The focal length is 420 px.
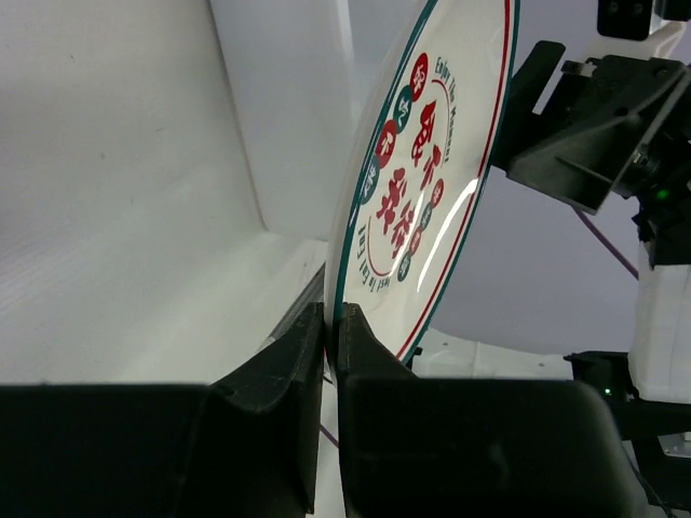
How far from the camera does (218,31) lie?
1.300 feet

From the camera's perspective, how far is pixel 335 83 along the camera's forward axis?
0.36m

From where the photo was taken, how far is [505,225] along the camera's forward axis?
0.77 metres

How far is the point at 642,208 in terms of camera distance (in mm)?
360

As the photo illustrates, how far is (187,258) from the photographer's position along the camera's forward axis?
38.4cm

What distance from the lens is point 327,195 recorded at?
427 millimetres

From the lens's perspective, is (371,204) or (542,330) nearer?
(371,204)

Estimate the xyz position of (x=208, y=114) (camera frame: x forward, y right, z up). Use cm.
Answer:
(40.1, -13.3, 14.3)

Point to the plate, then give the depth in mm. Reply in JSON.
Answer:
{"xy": [432, 163], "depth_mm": 219}

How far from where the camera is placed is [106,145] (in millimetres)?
298

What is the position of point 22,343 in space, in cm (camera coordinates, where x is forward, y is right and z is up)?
(25.2, -19.8, -4.8)

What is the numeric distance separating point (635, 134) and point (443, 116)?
150 mm

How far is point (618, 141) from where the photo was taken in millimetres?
270

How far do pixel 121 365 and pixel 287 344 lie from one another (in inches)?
10.92

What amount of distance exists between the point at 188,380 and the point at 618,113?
40.3 centimetres

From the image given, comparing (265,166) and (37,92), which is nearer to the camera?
(37,92)

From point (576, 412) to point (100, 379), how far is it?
1.133 feet

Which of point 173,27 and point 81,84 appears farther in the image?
point 173,27
